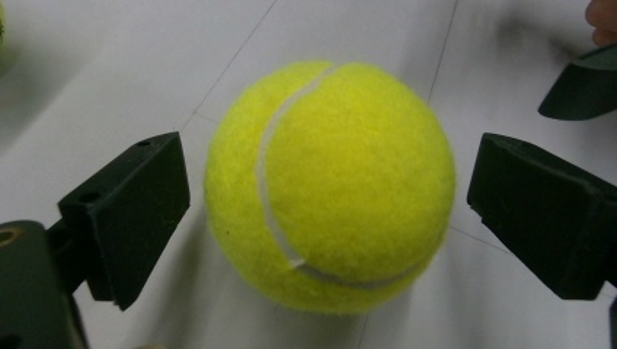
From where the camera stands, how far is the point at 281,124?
0.06 meters

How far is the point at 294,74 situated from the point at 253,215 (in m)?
0.03

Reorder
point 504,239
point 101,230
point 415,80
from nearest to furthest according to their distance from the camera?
point 101,230
point 504,239
point 415,80

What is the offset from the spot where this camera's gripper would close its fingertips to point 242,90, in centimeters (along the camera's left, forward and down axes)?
(3.4, 3.3, -3.3)

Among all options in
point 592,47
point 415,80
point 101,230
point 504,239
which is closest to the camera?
point 101,230

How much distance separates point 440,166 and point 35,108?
14.5cm

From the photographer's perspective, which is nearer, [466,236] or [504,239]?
[504,239]

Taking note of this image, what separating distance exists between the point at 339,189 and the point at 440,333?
84 mm

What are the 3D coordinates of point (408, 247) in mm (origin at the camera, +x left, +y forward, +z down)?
(-20, 64, 15)

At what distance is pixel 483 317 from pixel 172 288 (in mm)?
111

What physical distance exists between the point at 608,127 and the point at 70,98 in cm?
26.3

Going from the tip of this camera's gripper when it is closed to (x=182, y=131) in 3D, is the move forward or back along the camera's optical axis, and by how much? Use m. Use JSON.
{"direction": "forward", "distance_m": 0.019}

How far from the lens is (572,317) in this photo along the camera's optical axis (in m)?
0.12

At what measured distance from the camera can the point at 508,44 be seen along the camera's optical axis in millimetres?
188

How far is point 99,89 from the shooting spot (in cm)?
12.8

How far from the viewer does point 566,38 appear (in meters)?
0.20

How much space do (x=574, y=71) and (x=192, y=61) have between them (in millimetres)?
137

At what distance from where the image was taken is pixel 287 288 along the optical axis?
67 mm

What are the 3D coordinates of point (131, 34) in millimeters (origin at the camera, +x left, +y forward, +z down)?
(81, 143, -64)

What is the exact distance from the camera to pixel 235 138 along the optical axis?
0.223 feet

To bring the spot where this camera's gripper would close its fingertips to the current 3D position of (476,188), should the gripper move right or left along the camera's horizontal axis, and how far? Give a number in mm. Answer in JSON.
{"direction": "right", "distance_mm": 44}

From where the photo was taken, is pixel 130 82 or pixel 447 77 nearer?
pixel 130 82

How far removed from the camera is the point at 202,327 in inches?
3.91

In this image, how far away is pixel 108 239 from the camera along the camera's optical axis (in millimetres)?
60

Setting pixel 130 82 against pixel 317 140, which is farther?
pixel 130 82

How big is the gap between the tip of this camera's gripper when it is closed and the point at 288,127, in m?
0.05

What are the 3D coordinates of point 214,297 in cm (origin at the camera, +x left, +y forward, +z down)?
(3.1, 10.4, 4.0)
